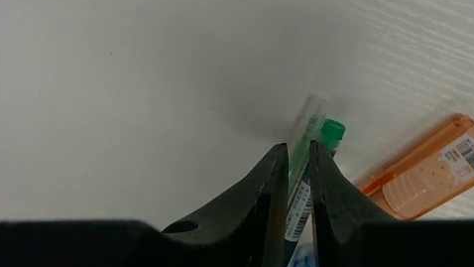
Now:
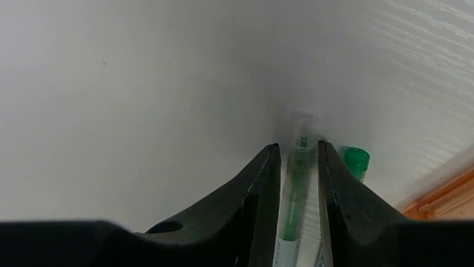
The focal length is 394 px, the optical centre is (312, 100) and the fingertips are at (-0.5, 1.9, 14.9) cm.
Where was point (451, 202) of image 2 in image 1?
[413, 162]
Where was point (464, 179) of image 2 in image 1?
[424, 142]
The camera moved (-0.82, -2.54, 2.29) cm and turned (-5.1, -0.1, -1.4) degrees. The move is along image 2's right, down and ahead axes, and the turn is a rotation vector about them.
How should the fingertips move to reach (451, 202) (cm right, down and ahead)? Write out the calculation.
Same point in image 1: (413, 162)
Lens distortion: small
Corrected for the turn = (413, 162) rotated by (5.1, 0.1, 1.4) degrees = (412, 129)
Shift in y = 129 - 202 = -73 px
Pixels from centre = 129 - 100 = 29 px
Depth = (focal length * move down - pixels from centre * move ahead) / shift = (394 * (-2.54) - 29 * 2.29) / (-73) = (-1000.76 - 66.41) / (-73) = -1067.17 / (-73) = 14.6 cm
Right of the camera = (x - centre x) * depth / focal length = (451 - 312) * 14.6 / 394 = 5.2 cm
Down from the camera = (y - centre y) * depth / focal length = (202 - 100) * 14.6 / 394 = 3.8 cm
From the fingertips = (right, down, depth) - fingertips = (5.2, 3.8, 14.6) - (-0.5, 1.9, 14.9) = (5.7, 1.9, -0.3) cm
Would closing now pinch that exact spot? no
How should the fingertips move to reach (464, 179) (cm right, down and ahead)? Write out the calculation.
Same point in image 1: (424, 142)
Lens distortion: small
Corrected for the turn = (424, 142) rotated by (5.1, 0.1, 1.4) degrees = (423, 109)
Shift in y = 109 - 179 = -70 px
Pixels from centre = 109 - 100 = 9 px
Depth = (focal length * move down - pixels from centre * move ahead) / shift = (394 * (-2.54) - 9 * 2.29) / (-70) = (-1000.76 - 20.61) / (-70) = -1021.37 / (-70) = 14.6 cm
Right of the camera = (x - centre x) * depth / focal length = (464 - 312) * 14.6 / 394 = 5.6 cm
Down from the camera = (y - centre y) * depth / focal length = (179 - 100) * 14.6 / 394 = 2.9 cm
From the fingertips = (right, down, depth) - fingertips = (5.6, 2.9, 14.6) - (-0.5, 1.9, 14.9) = (6.1, 1.0, -0.3) cm
Would closing now pinch that exact spot? no
